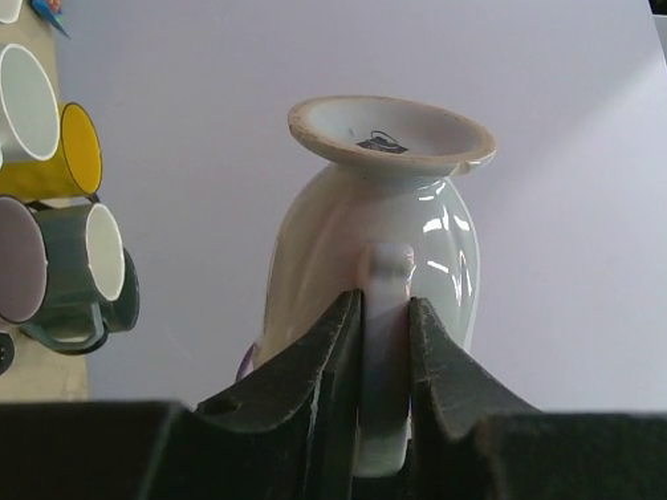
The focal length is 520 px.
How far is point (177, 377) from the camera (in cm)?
68.2
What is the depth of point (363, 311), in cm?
13.6
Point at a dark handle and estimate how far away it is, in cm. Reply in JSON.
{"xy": [5, 350], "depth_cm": 33.8}
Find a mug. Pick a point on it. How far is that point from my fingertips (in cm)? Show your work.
Where the fingertips would meet: pixel (381, 311), depth ≈ 14.8 cm
Mug: pixel (17, 102), depth ≈ 41.5 cm
Forward = object depth - fingertip depth = 41.5 - 14.8 = 26.7 cm
Right of the fingertips ≈ -31.1 cm
Down from the fingertips ≈ -12.4 cm
Straight-line distance = √(forward² + right² + down²) = √(26.7² + (-31.1)² + (-12.4)²) = 42.8 cm
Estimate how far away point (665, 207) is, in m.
0.823
